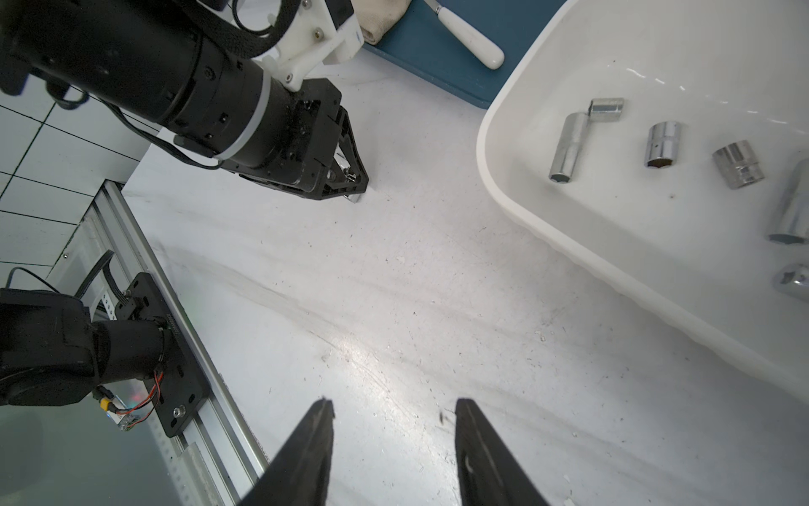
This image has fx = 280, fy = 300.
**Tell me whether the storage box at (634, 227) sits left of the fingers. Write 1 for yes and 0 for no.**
0

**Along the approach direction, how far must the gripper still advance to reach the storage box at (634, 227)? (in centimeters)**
Still 12.9cm.

